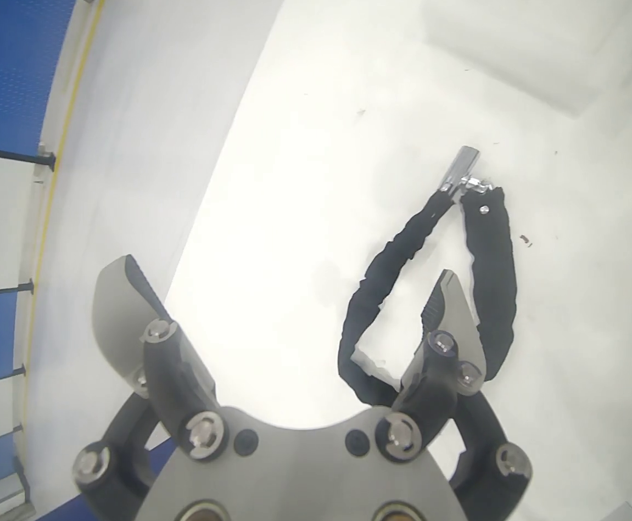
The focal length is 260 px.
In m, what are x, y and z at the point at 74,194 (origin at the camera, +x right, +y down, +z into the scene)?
(-1.965, -0.541, 1.971)

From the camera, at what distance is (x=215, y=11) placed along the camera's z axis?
1226mm

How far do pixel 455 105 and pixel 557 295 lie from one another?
7.78 inches

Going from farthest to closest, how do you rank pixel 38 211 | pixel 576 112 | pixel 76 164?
pixel 38 211, pixel 76 164, pixel 576 112

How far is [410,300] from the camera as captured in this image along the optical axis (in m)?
0.28

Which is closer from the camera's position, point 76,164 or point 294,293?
point 294,293

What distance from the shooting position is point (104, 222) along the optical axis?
5.785 ft

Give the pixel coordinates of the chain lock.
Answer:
[494, 262]

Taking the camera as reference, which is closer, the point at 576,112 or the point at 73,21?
the point at 576,112

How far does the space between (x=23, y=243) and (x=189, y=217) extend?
2.40m

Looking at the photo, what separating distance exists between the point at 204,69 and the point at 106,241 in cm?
132.9

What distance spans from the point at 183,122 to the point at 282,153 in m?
1.35

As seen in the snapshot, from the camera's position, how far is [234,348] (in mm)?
400

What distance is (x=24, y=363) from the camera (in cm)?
289.1

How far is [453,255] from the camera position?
0.26m

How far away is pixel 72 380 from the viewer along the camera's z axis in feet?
7.18

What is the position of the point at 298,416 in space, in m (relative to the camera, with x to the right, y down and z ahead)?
(-0.023, 0.213, 0.353)

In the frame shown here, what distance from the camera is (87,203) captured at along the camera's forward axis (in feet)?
6.13
